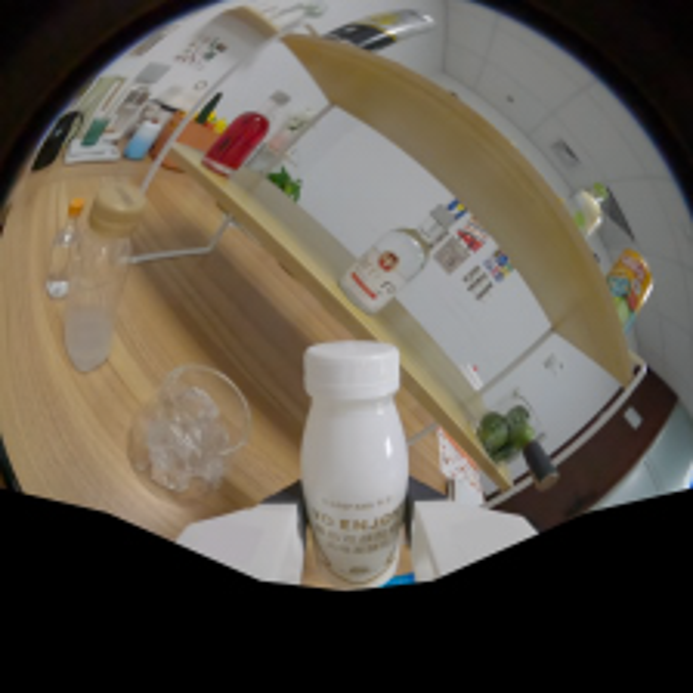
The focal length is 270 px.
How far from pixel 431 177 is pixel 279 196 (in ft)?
5.97

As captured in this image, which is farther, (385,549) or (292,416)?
(292,416)

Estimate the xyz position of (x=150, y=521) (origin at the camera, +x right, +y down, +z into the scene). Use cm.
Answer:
(-13.5, 11.9, 11.5)

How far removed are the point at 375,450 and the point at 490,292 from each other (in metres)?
2.06

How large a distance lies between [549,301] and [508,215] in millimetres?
139

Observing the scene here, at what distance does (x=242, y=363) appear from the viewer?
303 millimetres

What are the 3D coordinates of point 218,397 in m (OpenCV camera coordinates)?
(-0.091, 0.035, 0.174)

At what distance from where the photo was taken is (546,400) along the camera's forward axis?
1.96 metres

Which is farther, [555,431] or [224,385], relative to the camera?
[555,431]

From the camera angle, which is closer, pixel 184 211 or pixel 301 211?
pixel 301 211

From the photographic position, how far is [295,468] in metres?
0.26

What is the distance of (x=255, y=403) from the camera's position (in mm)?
277

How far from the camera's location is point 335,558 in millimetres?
94

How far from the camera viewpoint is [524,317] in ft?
5.87

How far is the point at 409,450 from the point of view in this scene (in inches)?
17.91

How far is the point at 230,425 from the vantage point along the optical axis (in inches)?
6.61

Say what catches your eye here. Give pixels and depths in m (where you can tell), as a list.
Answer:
- red label [388,267]: 0.176 m
- light wooden shelf [450,146]: 0.176 m
- small clear glass vessel [184,437]
- white milk bottle [351,465]: 0.086 m
- red container [236,140]: 0.165 m
- wooden tabletop [233,332]: 0.325 m

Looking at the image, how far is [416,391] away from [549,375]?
8.020 ft
